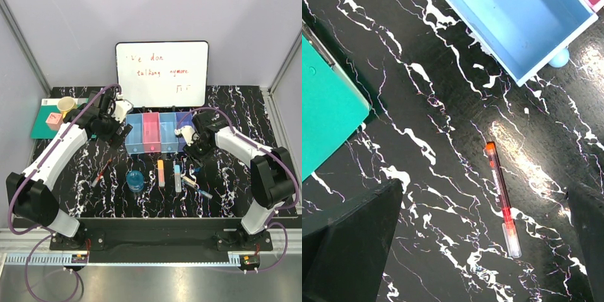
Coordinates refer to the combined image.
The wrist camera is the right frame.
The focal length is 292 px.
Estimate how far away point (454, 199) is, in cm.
34.9
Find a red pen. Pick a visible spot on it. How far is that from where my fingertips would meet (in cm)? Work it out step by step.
Where the fingertips would meet: pixel (484, 185), depth: about 14.9 cm
Red pen: pixel (501, 197), depth: about 33.0 cm
Ahead = object depth - fingertip depth = 33.0 - 14.9 = 18.1 cm
Right of the fingertips: about 1.6 cm
Down from the fingertips: about 3.7 cm
Distance = sqrt(ahead^2 + right^2 + down^2) = sqrt(18.1^2 + 1.6^2 + 3.7^2) = 18.5 cm
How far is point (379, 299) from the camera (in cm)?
41.0
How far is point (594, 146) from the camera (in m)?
0.306
